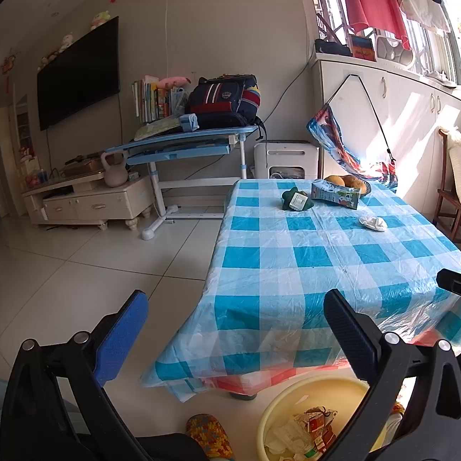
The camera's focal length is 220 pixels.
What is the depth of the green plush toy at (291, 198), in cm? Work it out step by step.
Real size: about 6.5 cm
Opposite edges: (282, 198), (310, 198)
Size in pixels = 310 - 282 = 28 px
Distance = focal length * real size / size in pixels = 220 * 6.5 / 28 = 51.1 cm
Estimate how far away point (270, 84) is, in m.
1.14
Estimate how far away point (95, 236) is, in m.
1.38
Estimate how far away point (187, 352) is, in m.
0.28
